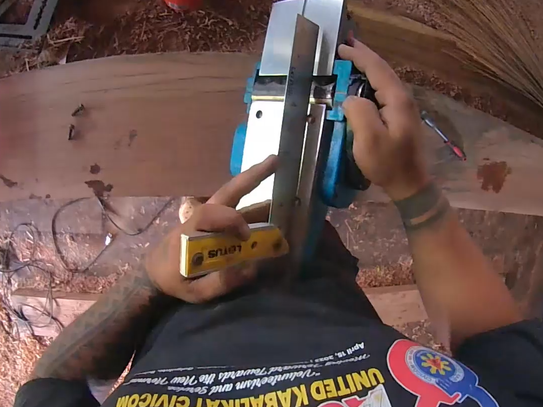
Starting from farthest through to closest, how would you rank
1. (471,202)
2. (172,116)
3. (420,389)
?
(471,202) → (172,116) → (420,389)

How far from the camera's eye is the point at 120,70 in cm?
40.3

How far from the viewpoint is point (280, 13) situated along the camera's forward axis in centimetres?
33.6

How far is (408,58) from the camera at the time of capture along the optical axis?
1.897 ft

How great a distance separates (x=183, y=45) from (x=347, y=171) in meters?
0.385

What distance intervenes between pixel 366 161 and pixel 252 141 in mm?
151

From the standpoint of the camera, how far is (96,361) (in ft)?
0.927

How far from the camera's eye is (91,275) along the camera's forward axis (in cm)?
131.2

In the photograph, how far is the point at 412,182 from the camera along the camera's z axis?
0.915 ft

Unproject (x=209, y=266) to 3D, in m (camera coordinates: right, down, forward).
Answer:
(-0.054, 0.054, 0.260)

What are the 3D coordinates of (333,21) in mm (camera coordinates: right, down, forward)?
(65, -205, 296)

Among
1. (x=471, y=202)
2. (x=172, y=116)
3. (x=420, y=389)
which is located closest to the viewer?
(x=420, y=389)

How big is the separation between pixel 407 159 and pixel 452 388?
20.0 centimetres

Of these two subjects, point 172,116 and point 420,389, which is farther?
point 172,116

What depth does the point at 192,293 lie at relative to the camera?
0.289 metres

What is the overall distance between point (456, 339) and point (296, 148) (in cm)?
29.4

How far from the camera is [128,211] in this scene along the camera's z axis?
131.1cm

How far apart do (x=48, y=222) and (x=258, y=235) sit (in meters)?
1.443

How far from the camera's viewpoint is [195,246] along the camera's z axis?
24.7 cm

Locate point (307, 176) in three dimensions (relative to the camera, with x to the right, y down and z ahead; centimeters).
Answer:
(3.8, -2.9, 32.9)

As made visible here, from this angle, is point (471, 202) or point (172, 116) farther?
point (471, 202)

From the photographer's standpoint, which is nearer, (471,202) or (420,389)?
(420,389)

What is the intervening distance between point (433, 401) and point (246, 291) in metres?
0.198
